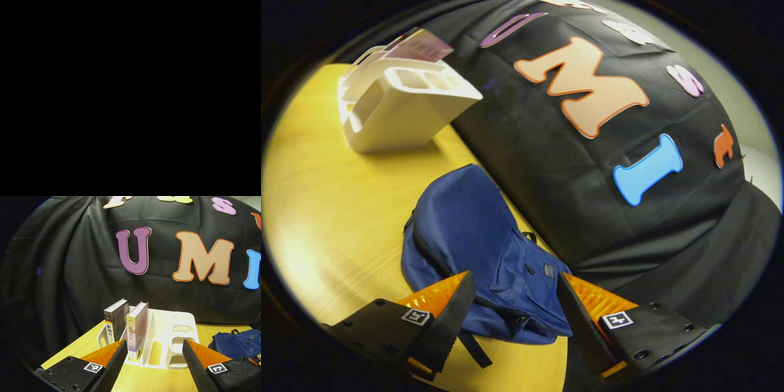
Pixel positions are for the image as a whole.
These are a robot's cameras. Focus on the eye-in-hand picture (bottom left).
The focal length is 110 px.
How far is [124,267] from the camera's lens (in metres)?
0.596

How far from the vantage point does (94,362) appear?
0.082 meters

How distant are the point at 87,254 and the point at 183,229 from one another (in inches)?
22.70

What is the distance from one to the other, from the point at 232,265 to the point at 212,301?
0.278 meters

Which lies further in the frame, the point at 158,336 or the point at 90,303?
the point at 90,303

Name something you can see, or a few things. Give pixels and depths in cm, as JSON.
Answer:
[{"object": "bookshelf", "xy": [173, 334], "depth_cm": 33.4}]

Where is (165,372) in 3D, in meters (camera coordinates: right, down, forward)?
(0.108, 0.335, 0.295)

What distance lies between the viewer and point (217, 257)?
15.69 inches

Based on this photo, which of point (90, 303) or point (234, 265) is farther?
point (90, 303)

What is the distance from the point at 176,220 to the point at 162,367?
798 millimetres

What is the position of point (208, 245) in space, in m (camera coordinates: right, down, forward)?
(0.376, -0.292, 0.398)

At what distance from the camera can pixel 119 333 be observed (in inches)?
15.38

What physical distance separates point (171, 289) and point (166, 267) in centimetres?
13.6

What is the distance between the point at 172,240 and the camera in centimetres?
46.4

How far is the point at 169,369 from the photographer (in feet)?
1.005

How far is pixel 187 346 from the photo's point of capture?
0.355 feet

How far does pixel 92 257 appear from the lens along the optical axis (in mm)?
619
